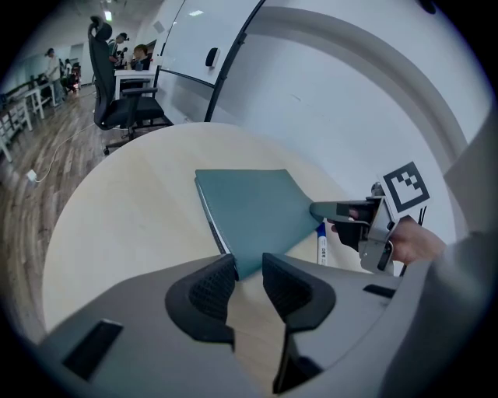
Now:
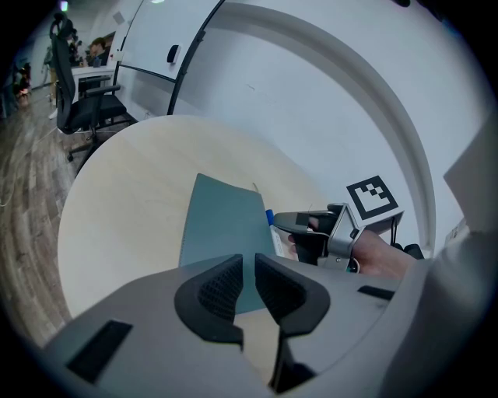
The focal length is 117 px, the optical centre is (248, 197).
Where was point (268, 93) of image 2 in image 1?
[315, 105]
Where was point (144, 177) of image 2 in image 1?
[145, 218]
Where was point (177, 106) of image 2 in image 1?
[215, 114]
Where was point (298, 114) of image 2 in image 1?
[349, 132]
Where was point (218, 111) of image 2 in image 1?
[257, 122]
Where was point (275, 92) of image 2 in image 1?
[323, 104]
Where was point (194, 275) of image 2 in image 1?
on the gripper
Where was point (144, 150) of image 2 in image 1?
[157, 168]
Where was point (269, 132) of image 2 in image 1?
[314, 150]
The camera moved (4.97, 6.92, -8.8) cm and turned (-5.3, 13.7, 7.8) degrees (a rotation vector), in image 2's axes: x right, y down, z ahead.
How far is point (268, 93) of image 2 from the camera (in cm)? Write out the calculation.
In image 1: (315, 105)
Lens distortion: too large to triangulate
Depth by eye ~ 63.9 cm
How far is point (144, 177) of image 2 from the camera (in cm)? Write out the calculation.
In image 1: (145, 218)
Lens distortion: too large to triangulate
Depth by eye ~ 17.0 cm
